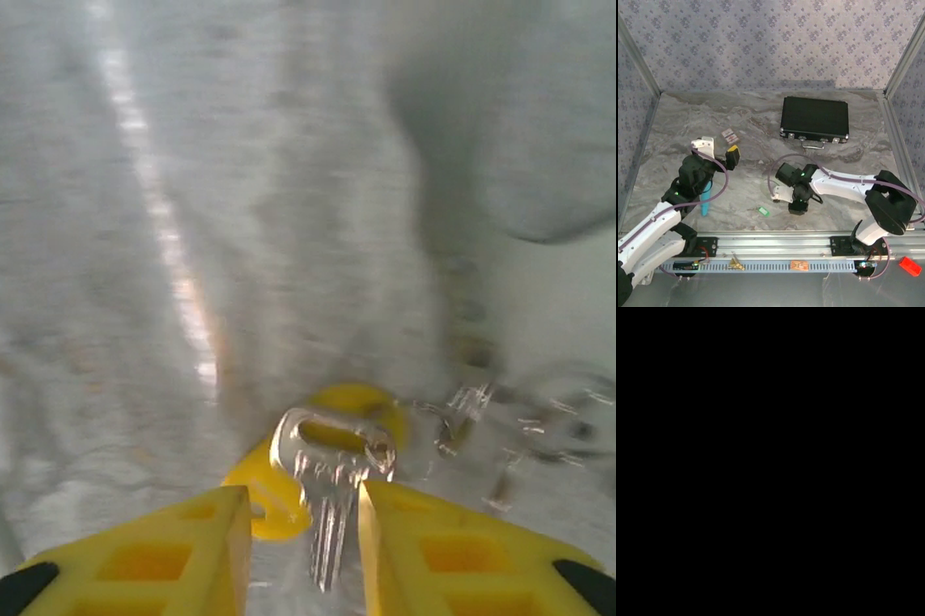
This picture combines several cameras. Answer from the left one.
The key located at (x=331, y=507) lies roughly 1.0 in from the fingertips.
